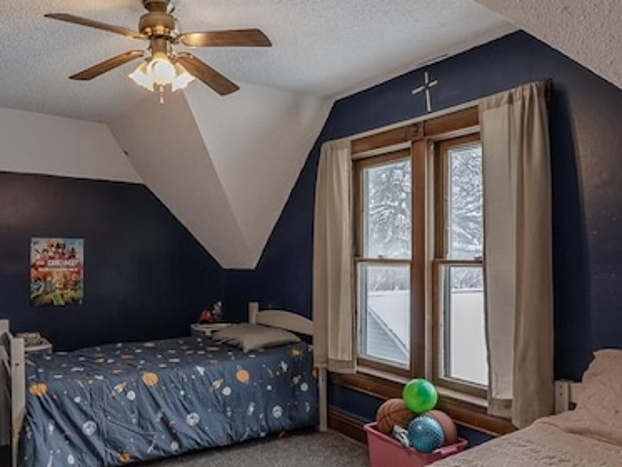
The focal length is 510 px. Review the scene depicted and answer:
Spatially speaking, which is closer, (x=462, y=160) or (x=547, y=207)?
(x=547, y=207)

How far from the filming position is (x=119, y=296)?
452 cm

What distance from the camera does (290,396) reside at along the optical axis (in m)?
3.52

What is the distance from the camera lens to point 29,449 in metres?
2.50

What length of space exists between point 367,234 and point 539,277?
4.68ft

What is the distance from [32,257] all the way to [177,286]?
4.21 ft

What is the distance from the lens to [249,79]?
132 inches

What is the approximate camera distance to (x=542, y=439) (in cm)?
185

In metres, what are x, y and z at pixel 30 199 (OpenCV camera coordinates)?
(-2.32, -0.28, 4.15)

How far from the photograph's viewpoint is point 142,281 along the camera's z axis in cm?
465

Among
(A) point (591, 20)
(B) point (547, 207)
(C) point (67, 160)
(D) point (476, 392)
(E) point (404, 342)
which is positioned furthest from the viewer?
(C) point (67, 160)

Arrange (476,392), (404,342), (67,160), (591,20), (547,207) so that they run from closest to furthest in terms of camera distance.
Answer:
(591,20), (547,207), (476,392), (404,342), (67,160)

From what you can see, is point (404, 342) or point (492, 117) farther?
point (404, 342)

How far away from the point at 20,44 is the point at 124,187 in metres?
1.95

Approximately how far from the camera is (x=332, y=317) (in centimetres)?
348

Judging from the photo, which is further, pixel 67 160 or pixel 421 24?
pixel 67 160

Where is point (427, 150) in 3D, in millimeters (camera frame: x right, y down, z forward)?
(688, -479, 3075)

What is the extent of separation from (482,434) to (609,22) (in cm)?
205

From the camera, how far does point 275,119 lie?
3.69 m

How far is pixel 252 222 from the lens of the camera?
4.22 meters

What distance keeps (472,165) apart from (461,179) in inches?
4.0

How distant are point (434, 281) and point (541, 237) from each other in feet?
2.64

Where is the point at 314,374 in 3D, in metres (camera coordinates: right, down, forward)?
(0.02, 1.04, 3.66)
